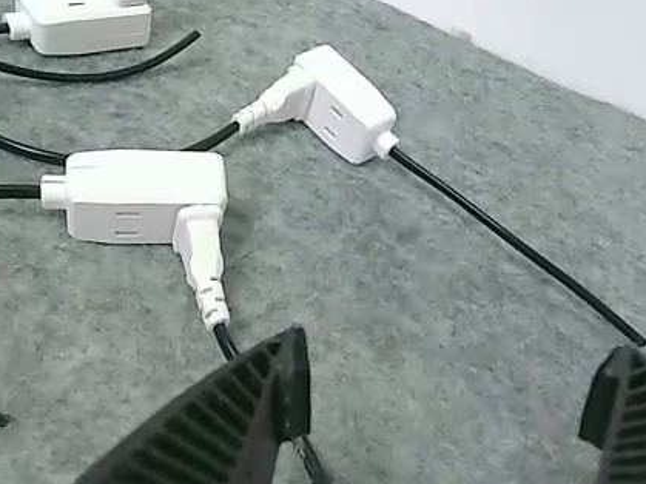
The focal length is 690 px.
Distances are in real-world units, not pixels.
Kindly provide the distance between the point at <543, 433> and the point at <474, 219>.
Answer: 0.098 m.
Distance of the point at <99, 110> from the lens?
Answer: 0.287 m.
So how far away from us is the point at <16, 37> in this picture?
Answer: 0.293 m.
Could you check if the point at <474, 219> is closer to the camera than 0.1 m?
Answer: Nope.
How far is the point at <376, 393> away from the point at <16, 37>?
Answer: 0.207 m.
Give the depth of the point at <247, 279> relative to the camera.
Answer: 0.249 m.
